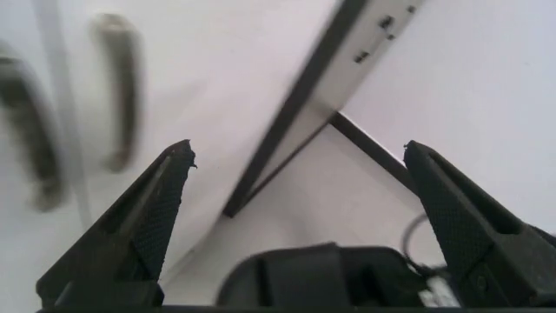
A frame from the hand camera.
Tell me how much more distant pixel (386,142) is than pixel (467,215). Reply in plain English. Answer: Just about 100.4 cm.
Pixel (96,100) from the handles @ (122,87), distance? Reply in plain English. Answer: 1.3 cm or so.
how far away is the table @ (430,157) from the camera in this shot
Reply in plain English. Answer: I can't find the table in this picture.
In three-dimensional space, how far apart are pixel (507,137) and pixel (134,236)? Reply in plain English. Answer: That's roughly 110.8 cm.
